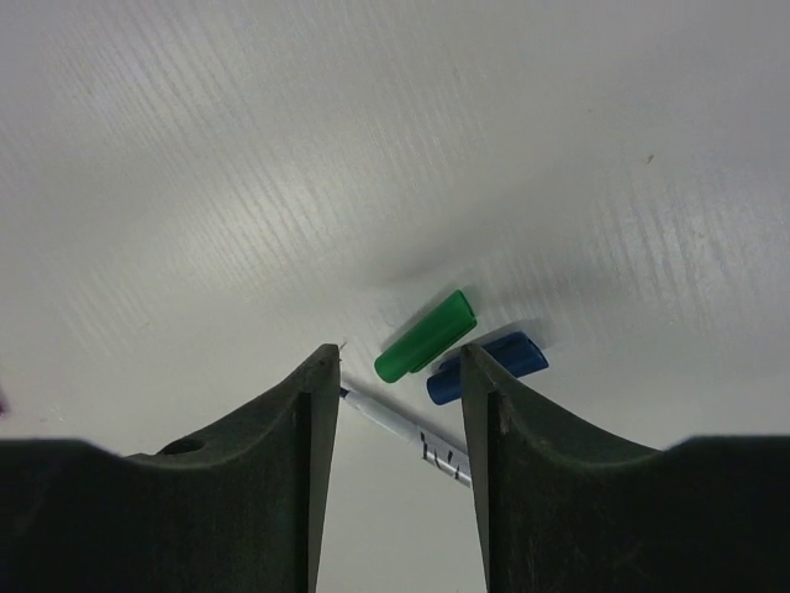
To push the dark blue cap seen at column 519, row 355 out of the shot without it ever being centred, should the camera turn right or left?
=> Left
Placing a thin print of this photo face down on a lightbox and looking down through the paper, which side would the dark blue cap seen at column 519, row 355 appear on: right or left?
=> Left
